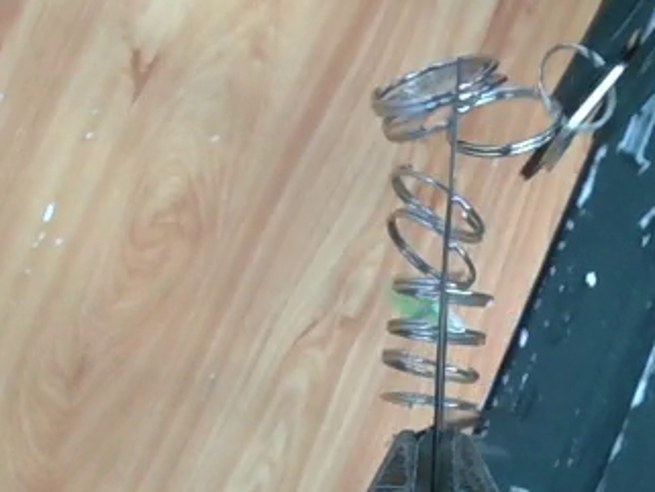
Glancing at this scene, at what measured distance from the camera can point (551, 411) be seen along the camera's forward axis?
15.77 inches

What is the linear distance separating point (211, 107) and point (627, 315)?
21.6 cm

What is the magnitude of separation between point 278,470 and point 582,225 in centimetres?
18.3

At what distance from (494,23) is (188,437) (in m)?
0.241

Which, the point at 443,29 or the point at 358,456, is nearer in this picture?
the point at 358,456

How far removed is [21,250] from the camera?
402mm

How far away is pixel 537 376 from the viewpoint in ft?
1.323

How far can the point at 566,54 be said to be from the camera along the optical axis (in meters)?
0.429

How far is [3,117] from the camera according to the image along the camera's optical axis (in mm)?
410

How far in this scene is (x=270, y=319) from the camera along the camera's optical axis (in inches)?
15.86

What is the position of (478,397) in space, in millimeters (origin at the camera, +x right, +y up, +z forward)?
(71, -70, 402)

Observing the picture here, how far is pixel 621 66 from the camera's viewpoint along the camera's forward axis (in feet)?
0.593

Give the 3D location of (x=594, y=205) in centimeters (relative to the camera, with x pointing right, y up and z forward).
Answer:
(12.9, 2.0, 41.8)

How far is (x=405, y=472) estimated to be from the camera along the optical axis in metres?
0.116

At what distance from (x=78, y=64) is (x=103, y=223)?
7.1 centimetres

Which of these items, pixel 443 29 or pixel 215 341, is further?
pixel 443 29

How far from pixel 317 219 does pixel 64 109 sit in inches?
4.71

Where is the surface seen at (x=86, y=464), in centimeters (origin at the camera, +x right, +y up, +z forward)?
(-10.3, -9.5, 38.9)

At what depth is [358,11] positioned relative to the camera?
0.427 meters

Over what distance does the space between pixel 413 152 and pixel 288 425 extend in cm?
13.9
